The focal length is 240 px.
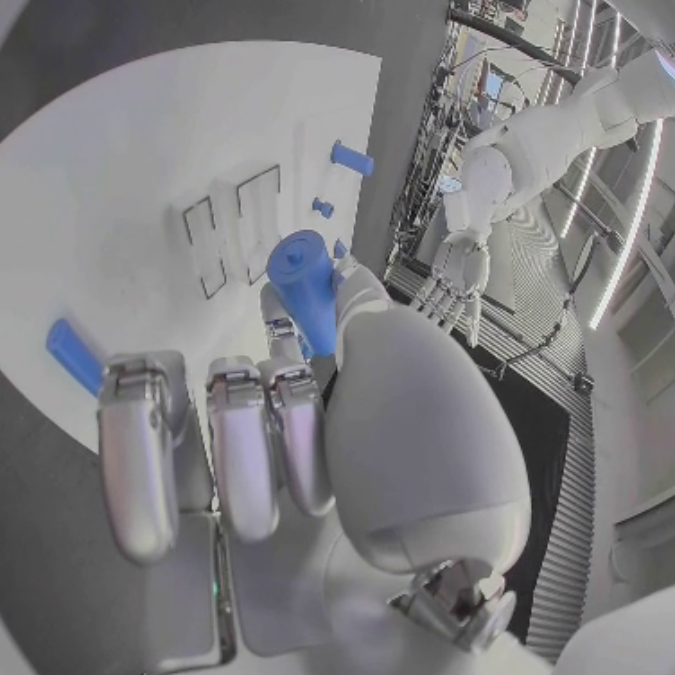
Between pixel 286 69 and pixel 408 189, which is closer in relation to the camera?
pixel 286 69

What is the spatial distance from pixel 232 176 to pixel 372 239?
447mm

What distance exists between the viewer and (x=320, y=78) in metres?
0.158

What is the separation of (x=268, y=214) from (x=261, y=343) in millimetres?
122

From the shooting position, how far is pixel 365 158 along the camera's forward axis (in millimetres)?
209

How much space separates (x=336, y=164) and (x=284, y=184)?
89 millimetres

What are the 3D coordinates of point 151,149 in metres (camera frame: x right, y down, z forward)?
(-0.091, -0.071, 0.084)

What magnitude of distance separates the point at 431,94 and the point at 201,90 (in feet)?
2.139

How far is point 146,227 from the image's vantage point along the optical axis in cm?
10.0

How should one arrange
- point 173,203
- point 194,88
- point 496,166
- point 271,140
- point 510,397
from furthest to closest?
point 510,397 → point 496,166 → point 271,140 → point 173,203 → point 194,88

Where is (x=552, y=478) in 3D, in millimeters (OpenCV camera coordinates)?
(1152, 627, 915)

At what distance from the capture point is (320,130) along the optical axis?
19.1 centimetres

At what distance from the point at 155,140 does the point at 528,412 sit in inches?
60.65

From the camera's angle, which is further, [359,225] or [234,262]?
[359,225]

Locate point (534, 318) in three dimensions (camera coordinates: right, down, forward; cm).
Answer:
(155.5, -11.1, 153.4)

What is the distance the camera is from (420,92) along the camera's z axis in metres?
0.407

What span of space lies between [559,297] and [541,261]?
0.375 m

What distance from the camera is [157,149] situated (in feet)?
0.284

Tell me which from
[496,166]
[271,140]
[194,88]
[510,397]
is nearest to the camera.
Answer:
[194,88]

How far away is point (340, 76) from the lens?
177 millimetres

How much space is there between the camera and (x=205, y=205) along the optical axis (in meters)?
0.126

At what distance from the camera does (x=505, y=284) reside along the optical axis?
68.4cm

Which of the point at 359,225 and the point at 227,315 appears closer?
the point at 227,315
